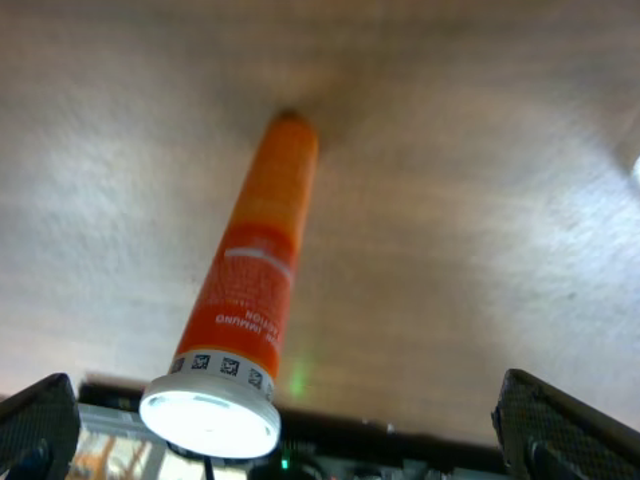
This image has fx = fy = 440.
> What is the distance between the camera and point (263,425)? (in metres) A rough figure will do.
It's roughly 0.10 metres from the lens.
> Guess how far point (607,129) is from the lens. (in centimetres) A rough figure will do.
Point (607,129) sits about 18 centimetres away.
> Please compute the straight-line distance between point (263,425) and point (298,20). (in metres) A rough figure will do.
They're about 0.14 metres apart.
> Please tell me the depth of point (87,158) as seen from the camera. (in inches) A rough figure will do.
Estimated at 9 inches.
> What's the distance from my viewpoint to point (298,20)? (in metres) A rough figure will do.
Point (298,20) sits about 0.17 metres away.
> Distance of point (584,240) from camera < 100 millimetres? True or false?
False
